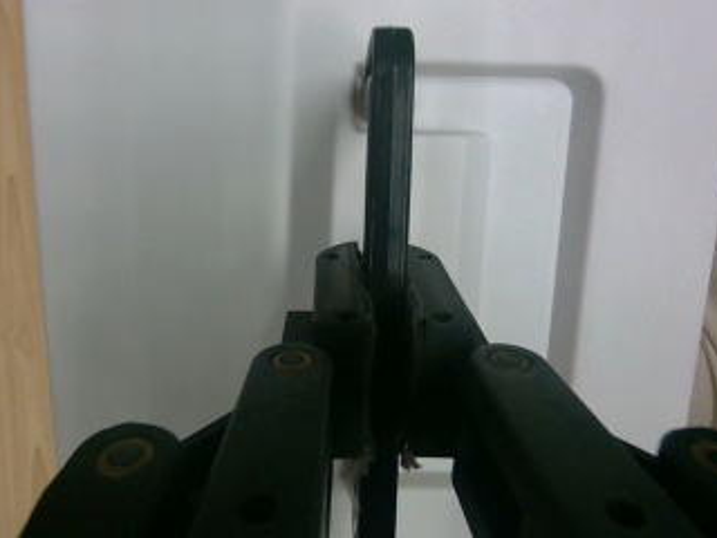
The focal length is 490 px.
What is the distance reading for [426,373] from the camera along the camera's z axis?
0.264 feet

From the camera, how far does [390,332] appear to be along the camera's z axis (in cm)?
9.0

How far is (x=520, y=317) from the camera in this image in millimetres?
183

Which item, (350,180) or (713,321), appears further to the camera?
(713,321)

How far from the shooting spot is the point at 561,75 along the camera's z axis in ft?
0.56

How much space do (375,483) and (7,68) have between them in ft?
1.03

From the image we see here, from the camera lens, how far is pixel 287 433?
6.0 cm

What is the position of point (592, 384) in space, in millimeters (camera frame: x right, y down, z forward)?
(87, 43, 188)

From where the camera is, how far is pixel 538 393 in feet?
0.23

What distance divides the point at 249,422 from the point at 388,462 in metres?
0.04

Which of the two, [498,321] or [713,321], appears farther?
[713,321]

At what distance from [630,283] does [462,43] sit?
0.10 metres

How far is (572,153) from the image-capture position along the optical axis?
6.94 inches

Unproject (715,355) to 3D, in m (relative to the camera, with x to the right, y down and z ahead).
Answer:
(0.244, 0.059, 0.347)

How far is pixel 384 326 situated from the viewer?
0.09 m

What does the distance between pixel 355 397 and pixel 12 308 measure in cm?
30.2

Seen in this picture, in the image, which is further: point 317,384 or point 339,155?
point 339,155
